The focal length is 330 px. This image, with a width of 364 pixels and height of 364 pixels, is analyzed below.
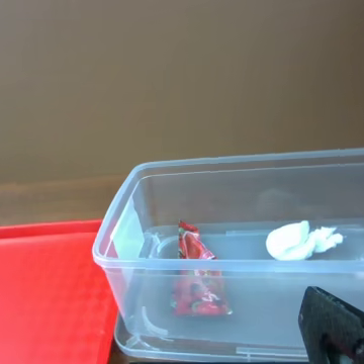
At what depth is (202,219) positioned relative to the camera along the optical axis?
0.420m

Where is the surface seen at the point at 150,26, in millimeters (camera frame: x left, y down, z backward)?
(51, -246, -514)

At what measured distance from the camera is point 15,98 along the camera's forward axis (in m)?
0.571

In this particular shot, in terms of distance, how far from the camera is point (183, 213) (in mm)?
416

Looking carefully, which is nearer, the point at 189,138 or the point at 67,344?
the point at 67,344

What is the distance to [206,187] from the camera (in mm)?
394

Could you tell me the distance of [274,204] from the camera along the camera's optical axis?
0.400m

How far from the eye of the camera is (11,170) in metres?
0.639

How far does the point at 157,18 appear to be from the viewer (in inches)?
20.05

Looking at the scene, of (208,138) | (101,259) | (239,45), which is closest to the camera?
(101,259)

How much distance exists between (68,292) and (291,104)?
1.476 ft

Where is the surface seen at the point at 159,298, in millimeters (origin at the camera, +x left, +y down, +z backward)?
(19, 93, -260)

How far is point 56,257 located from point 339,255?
13.31 inches

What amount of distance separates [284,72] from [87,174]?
1.299ft

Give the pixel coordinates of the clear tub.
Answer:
(126, 254)

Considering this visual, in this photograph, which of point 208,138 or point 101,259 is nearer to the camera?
point 101,259

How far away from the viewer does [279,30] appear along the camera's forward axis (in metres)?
0.516

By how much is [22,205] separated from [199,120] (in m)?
0.351
